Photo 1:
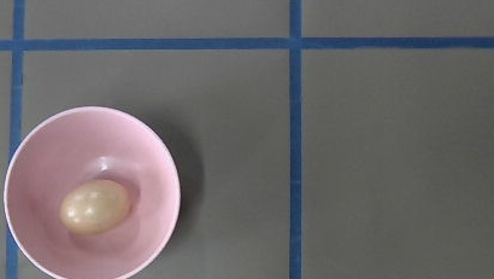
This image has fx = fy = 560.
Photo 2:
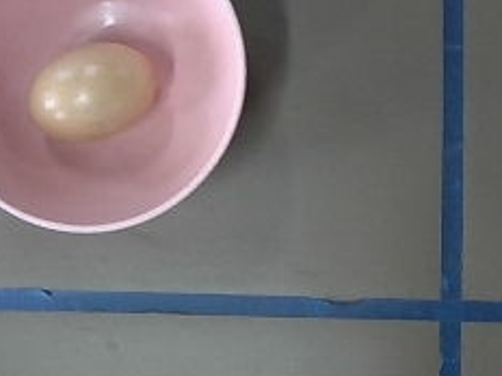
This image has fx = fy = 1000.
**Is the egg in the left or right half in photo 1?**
left

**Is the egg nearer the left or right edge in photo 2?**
left

